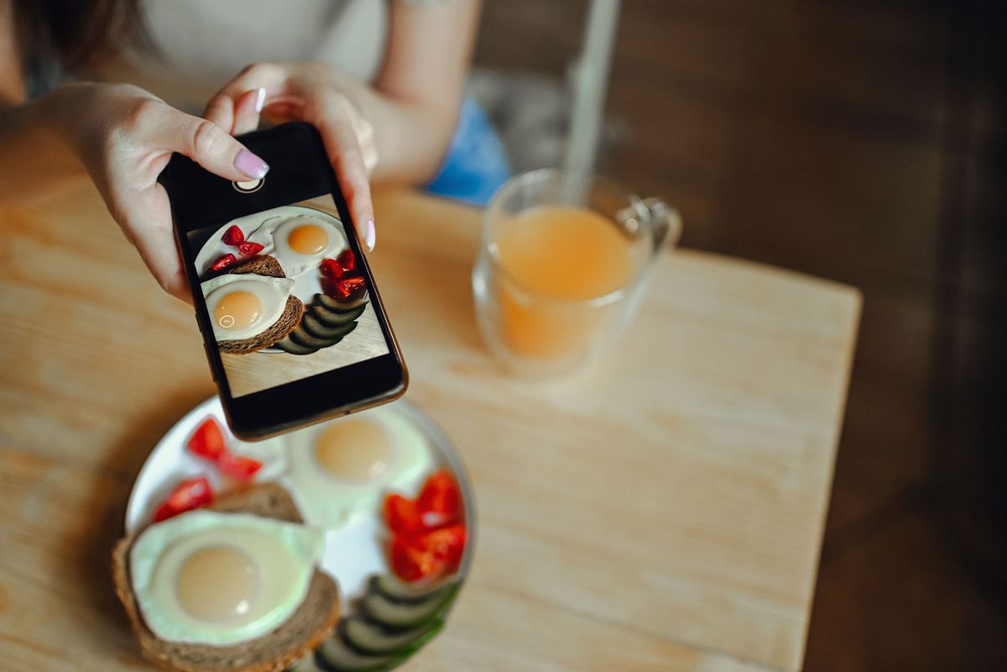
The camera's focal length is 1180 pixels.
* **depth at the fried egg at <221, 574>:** 64.0 centimeters.
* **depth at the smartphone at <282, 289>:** 48.7 centimeters.
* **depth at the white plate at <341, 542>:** 69.9 centimeters.
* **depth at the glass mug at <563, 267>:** 77.6 centimeters.
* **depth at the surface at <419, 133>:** 90.3 centimeters.
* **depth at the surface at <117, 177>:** 55.2 centimeters.
